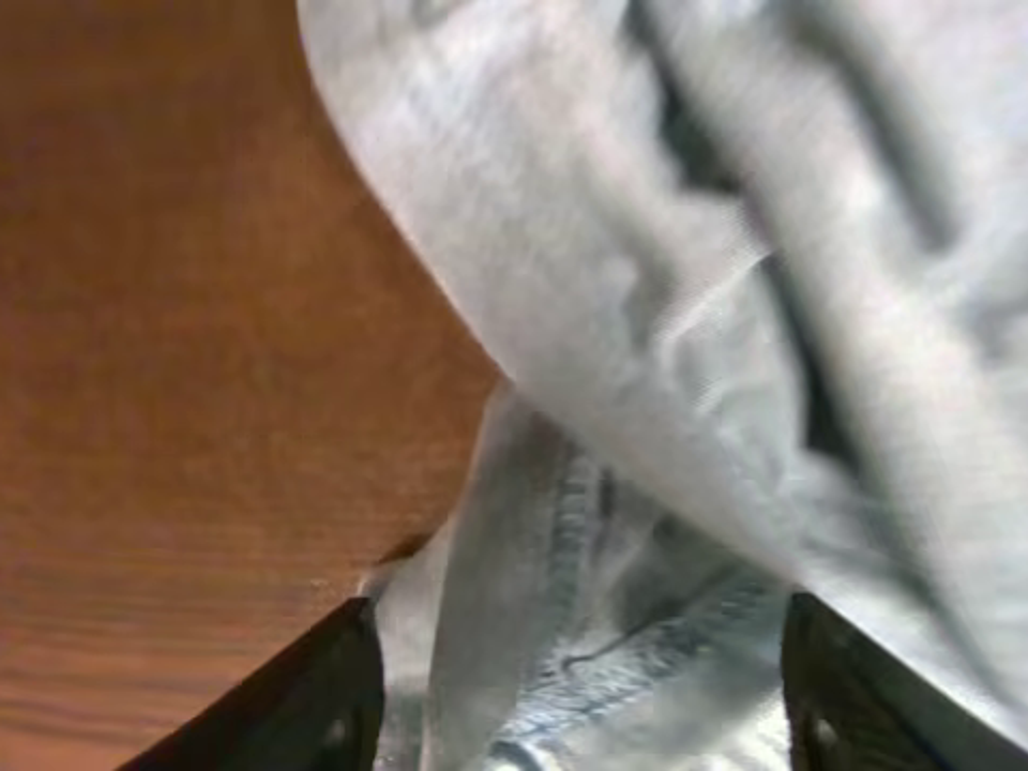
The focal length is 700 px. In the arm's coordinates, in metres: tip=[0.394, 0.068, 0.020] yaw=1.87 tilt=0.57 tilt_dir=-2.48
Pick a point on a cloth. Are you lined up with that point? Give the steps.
Cloth: pixel (838, 243)
Spot straight below the gripper: (610, 597)
Gap right in the picture: about 0.036 m
Gap up in the picture: about 0.055 m
Picture right, in the arm's axes = (cos(yaw), sin(yaw)) = (cos(1.87), sin(1.87)) = (-0.295, 0.956)
Picture up, in the arm's axes = (-sin(yaw), cos(yaw)) = (-0.956, -0.295)
Move = gap right * picture right + gap up * picture up = 0.036 * (-0.295, 0.956) + 0.055 * (-0.956, -0.295) = (-0.063, 0.018) m
Target = tip + move = (0.394, 0.068) + (-0.063, 0.018) = (0.331, 0.086) m
Length of the move = sqrt((-0.063)^2 + 0.018^2) = 0.066 m
Lined up (within 0.02 m)? 0.066 >= 0.02, so no
